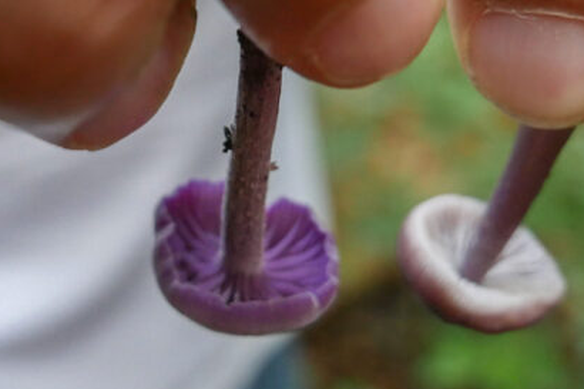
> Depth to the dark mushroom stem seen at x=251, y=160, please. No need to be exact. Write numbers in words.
thirteen centimetres
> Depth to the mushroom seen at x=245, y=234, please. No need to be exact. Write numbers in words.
thirteen centimetres
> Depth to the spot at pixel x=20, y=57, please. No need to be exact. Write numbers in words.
nine centimetres
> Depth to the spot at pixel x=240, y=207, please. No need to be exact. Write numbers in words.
thirteen centimetres
